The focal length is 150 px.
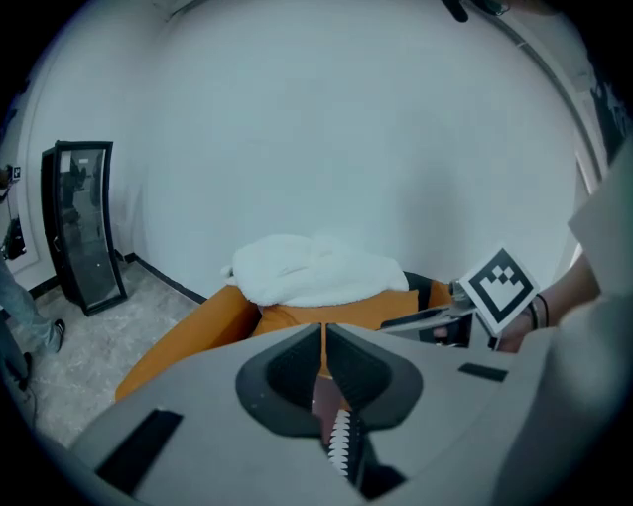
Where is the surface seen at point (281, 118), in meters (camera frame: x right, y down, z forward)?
(-0.140, -0.529, 0.463)

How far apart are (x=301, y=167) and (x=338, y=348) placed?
579 mm

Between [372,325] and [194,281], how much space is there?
1107 millimetres

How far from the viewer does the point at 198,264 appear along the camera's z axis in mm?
796

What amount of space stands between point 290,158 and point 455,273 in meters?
0.870

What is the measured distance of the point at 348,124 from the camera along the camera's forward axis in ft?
1.429

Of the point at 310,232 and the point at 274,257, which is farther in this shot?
the point at 310,232

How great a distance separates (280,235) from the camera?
53.4cm

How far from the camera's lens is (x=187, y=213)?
2.286 feet

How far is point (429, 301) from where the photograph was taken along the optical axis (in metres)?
0.488

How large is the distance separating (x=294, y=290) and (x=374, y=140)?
0.572 metres

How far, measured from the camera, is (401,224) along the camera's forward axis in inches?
20.46

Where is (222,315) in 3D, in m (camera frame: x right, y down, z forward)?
(-0.246, 0.163, 0.340)

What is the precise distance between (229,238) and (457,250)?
1056 millimetres

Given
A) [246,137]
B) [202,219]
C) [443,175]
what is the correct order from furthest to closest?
[202,219] > [246,137] > [443,175]

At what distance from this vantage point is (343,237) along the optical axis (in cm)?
57.0

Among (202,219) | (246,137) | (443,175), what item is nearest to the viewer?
(443,175)

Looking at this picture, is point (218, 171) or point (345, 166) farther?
point (218, 171)

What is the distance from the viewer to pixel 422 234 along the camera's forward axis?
0.517 metres

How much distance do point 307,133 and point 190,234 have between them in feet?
2.719

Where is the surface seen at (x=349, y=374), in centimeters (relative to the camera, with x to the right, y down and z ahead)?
(2.1, 7.6, 7.7)

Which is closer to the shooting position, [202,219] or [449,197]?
[449,197]

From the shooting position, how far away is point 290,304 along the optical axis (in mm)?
396
